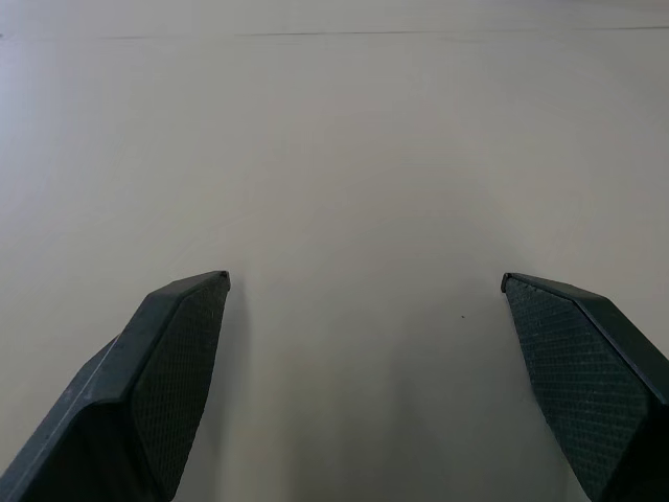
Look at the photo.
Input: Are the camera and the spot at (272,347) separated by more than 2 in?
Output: yes
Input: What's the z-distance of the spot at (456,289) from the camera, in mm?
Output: 107 mm
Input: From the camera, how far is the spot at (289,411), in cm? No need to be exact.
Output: 9 cm
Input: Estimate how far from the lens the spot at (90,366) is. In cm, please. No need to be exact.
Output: 6 cm
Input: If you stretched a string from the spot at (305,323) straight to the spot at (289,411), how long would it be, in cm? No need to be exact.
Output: 2 cm
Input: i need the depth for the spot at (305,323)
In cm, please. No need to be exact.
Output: 10 cm
